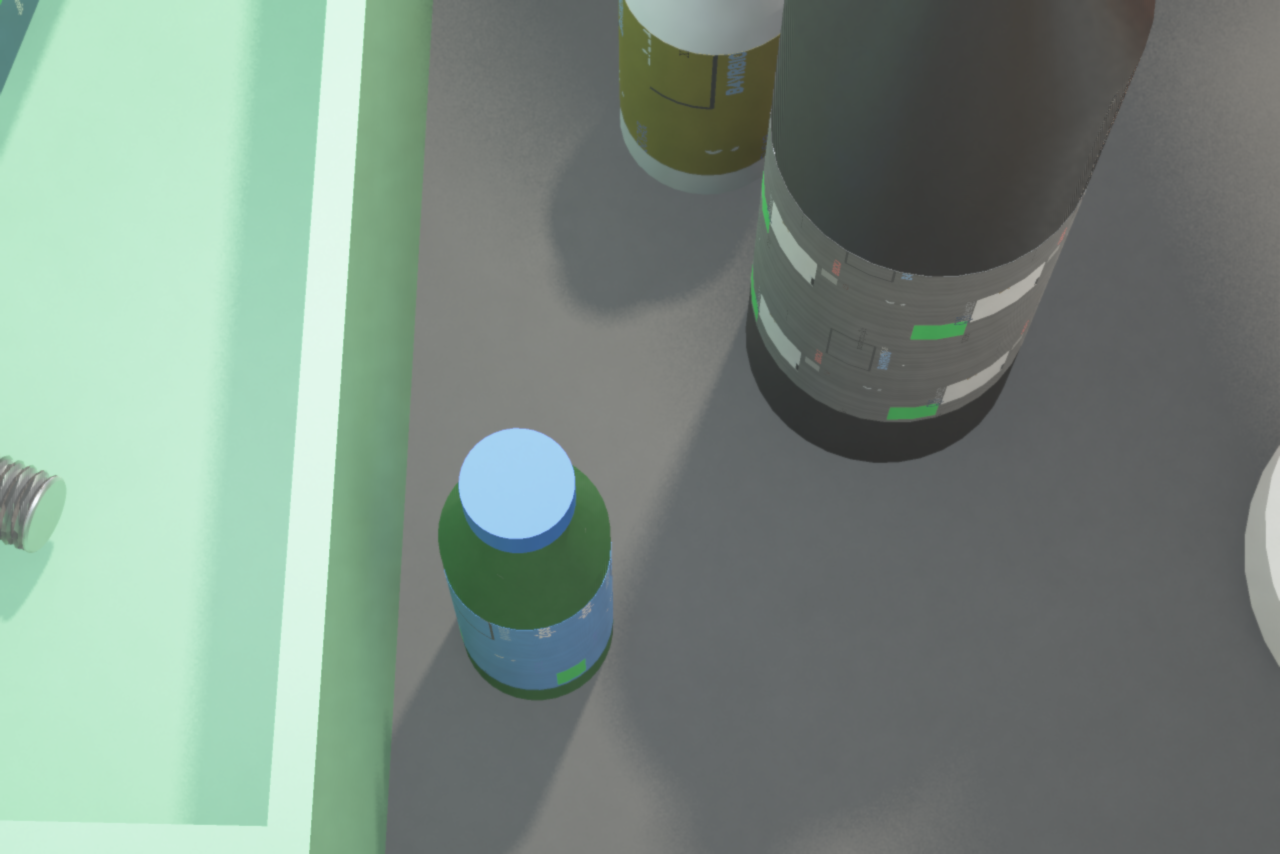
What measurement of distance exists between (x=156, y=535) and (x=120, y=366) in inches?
2.34

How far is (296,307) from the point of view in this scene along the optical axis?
2.625ft

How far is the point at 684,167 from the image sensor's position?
800 mm

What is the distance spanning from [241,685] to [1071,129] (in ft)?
1.080

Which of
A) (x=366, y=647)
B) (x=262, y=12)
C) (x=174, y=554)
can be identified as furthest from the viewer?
(x=262, y=12)

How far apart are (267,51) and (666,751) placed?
10.90 inches

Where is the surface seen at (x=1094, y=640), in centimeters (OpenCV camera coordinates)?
(14.3, 6.7, 76.7)

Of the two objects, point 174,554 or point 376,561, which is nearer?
point 376,561

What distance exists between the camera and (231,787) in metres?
0.748

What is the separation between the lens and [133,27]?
0.834 meters

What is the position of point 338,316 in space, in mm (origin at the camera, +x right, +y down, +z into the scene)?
(-77, -28, 619)

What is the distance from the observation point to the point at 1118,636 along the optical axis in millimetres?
767

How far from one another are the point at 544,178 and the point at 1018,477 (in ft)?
0.614

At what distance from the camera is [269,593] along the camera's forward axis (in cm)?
76.8

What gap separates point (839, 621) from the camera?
2.521 ft

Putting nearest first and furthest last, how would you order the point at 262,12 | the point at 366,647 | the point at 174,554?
the point at 366,647 < the point at 174,554 < the point at 262,12

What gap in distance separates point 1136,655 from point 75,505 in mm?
340

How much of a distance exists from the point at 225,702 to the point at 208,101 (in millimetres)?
208

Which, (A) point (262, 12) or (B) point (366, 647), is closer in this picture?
(B) point (366, 647)

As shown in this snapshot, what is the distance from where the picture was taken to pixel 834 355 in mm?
711

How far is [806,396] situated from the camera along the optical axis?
2.475 ft

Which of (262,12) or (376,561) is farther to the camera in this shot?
(262,12)

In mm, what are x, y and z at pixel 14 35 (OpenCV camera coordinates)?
(-192, -120, 745)
